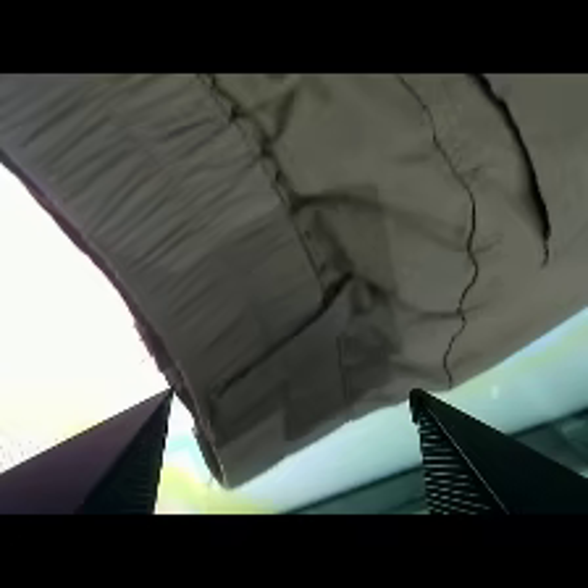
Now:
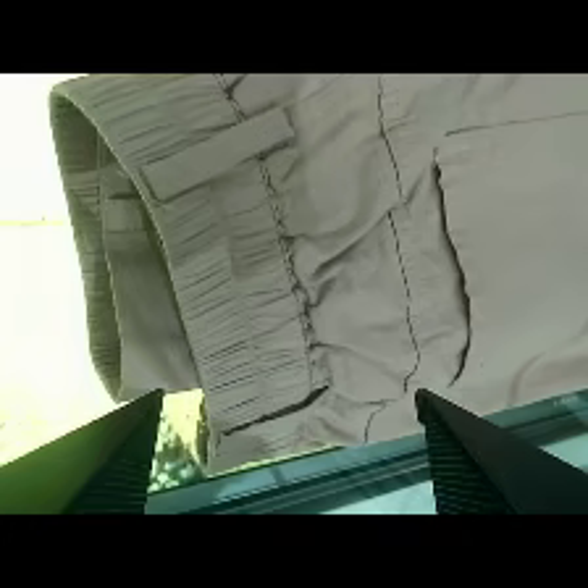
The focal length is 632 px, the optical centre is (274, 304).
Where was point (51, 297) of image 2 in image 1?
out of view
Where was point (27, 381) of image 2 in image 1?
out of view
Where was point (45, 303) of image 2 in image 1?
out of view
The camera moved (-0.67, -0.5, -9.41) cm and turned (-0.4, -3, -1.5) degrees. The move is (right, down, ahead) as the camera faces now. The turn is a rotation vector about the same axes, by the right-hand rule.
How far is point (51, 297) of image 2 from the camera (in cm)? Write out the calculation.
In image 1: out of view, so can't triangulate
Depth ~ 22.8 cm
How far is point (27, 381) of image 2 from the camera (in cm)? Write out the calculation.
In image 1: out of view, so can't triangulate
Depth ~ 23.3 cm
